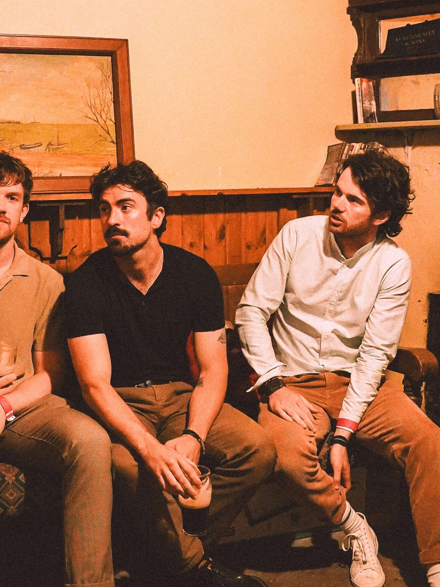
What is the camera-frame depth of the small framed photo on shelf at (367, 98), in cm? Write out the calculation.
Edges: (363, 78), (367, 123)
Actual span across the line of sight ≈ 22.5 cm
Span in the image = √((367 - 363)² + (123 - 78)²) = 45 px
Focal length ≈ 740 px
Depth = focal length · actual span / span in the image = 740 · 22.5 / 45 = 370.0 cm
